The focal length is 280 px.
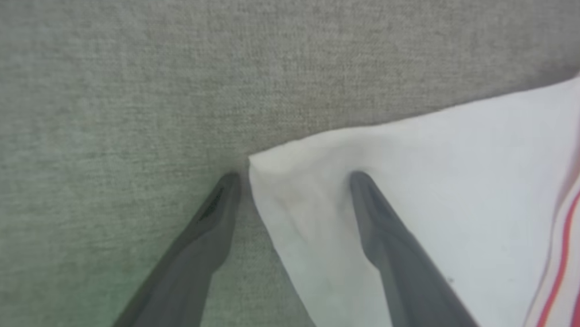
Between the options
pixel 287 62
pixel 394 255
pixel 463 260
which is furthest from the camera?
pixel 463 260

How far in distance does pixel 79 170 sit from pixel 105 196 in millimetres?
10

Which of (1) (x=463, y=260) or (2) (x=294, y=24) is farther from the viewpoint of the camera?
(1) (x=463, y=260)

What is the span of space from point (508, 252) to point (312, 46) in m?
0.118

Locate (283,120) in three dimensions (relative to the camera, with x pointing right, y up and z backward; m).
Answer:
(-0.002, 0.014, -0.092)

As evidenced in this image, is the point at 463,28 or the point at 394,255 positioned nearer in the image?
the point at 394,255

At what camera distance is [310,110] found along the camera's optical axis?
0.306ft

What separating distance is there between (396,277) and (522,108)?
3.64 inches

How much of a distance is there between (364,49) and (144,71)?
0.070m

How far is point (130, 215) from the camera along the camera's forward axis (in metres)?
0.090

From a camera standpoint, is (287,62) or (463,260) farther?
(463,260)

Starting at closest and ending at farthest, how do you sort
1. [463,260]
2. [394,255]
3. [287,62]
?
[394,255] → [287,62] → [463,260]

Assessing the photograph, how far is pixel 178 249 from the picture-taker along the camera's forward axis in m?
0.072

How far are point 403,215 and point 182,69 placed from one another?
0.092m

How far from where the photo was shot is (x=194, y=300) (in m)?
0.072

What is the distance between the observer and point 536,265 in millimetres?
116

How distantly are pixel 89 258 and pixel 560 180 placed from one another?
0.185m

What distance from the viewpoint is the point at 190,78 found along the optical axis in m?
0.087

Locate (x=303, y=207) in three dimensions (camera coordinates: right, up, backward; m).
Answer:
(0.005, -0.015, -0.099)

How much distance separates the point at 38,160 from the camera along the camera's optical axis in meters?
0.084

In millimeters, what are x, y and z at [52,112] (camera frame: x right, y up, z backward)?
(-69, 15, -83)

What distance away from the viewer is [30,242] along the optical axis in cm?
8.6

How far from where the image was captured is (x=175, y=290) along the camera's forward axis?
65 mm
